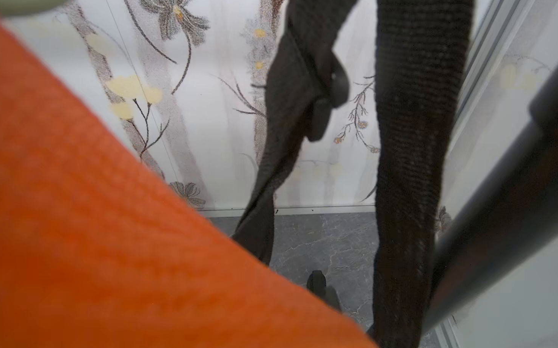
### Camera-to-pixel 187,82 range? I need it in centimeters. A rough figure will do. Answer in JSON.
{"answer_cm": 49}

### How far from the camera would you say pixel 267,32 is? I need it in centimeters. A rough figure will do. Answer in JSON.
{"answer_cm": 42}

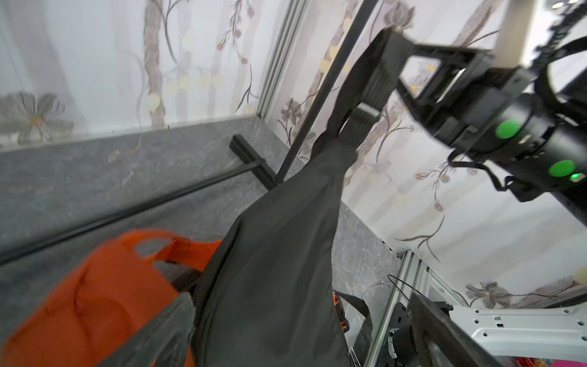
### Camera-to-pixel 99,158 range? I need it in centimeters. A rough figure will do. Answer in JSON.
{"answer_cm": 44}

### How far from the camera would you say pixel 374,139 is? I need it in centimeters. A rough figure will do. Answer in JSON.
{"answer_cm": 65}

